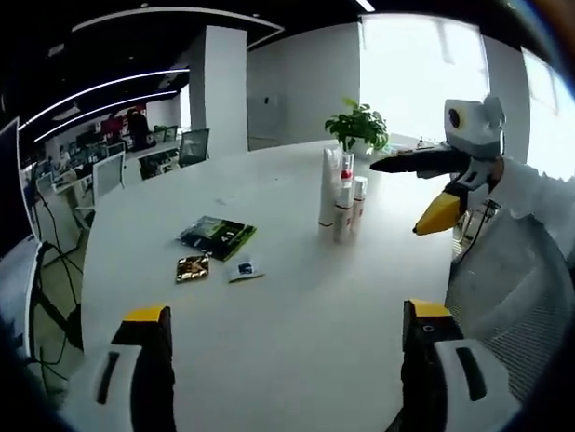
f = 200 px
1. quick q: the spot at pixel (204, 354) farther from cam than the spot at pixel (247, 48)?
Nope
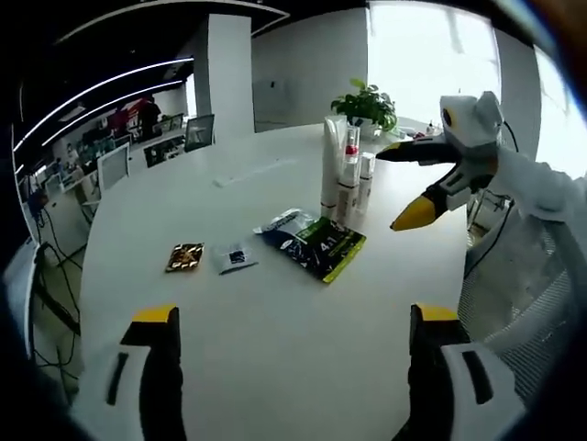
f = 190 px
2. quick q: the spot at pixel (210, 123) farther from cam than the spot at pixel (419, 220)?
Yep
